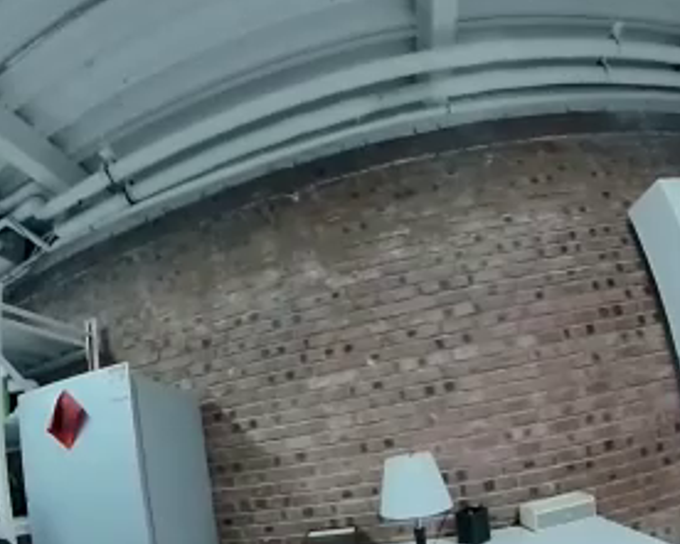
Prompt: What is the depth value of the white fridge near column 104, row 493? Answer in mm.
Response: Approx. 804 millimetres.

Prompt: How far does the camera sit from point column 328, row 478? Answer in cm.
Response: Approx. 133.0 centimetres.

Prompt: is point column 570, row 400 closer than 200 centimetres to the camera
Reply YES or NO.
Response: YES.

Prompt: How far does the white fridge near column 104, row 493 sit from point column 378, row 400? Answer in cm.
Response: Approx. 107.3 centimetres.

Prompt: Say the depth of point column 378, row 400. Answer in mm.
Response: Approx. 1452 millimetres.

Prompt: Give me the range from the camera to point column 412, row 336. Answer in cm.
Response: Approx. 155.0 centimetres.

